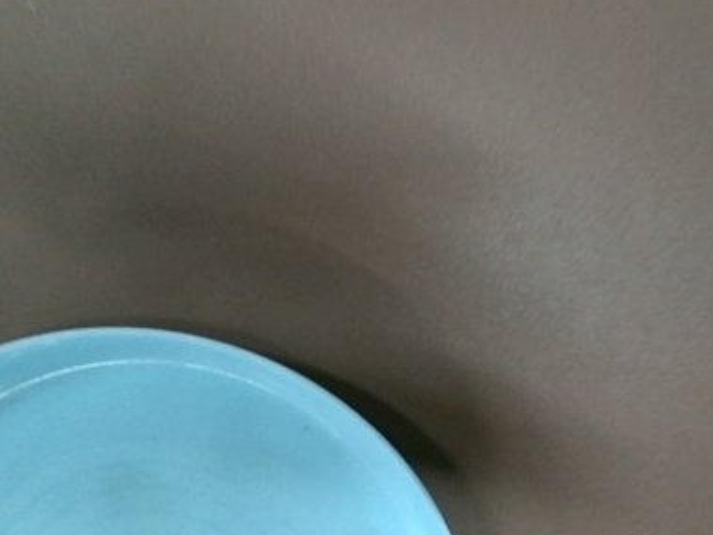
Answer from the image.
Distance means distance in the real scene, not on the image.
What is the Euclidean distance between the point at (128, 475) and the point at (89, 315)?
~4.6 centimeters
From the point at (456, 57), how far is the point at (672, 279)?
~8.6 centimeters
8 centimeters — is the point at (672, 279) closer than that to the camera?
no
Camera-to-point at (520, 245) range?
Somewhere near 19.9 centimeters.
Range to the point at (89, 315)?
Somewhere near 20.9 centimeters.
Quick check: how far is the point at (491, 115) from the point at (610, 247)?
4.9 centimeters or so.
